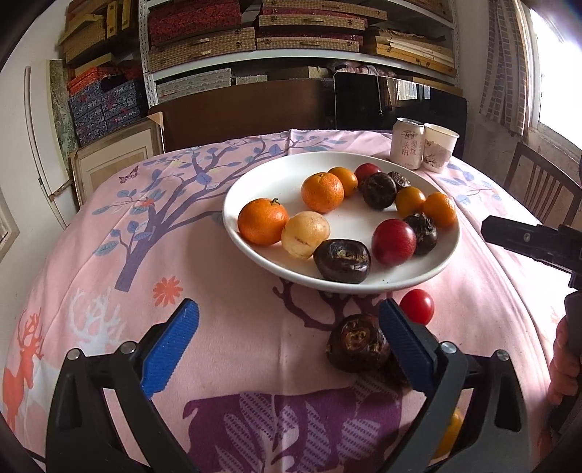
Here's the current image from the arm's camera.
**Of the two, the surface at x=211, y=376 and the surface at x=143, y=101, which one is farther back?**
The surface at x=143, y=101.

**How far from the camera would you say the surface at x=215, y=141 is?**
39.3 in.

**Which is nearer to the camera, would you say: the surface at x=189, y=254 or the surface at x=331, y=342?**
The surface at x=331, y=342.

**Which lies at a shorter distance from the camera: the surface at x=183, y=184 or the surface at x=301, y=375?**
The surface at x=301, y=375.

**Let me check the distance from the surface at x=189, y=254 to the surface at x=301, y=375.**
6.2 in.

